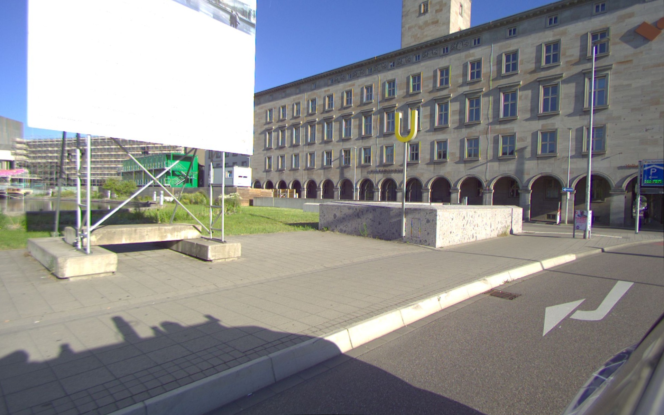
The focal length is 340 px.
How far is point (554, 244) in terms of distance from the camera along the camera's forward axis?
1224 cm

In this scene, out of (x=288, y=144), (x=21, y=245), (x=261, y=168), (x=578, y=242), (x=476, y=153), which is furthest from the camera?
(x=261, y=168)

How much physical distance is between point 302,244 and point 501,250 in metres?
5.83

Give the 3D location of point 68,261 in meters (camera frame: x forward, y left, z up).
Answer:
(5.37, 4.05, -0.88)

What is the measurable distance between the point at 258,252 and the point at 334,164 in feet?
142

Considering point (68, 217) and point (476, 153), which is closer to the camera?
point (68, 217)

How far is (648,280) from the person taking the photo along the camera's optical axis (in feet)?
23.1

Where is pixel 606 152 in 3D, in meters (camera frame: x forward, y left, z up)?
(30.08, -24.41, 4.28)

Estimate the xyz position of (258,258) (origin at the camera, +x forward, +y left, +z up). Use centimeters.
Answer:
(772, 155, -118)

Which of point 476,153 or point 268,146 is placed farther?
point 268,146

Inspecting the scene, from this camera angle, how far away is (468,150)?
38.1m

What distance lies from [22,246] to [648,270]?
14637 mm

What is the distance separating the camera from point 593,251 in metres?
11.4

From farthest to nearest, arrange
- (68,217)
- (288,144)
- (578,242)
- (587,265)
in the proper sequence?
(288,144), (578,242), (68,217), (587,265)

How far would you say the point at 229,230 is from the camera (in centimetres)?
1239

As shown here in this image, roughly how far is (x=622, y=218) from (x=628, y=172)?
3753 mm

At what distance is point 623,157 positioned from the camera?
96.2 ft

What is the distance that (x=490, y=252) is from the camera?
31.5 feet

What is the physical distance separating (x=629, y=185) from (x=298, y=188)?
44.8 metres

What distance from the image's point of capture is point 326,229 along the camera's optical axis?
14.2 m

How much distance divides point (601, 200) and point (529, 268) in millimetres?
33325

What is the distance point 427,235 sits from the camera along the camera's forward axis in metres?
11.3

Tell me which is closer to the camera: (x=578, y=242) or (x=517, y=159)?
(x=578, y=242)
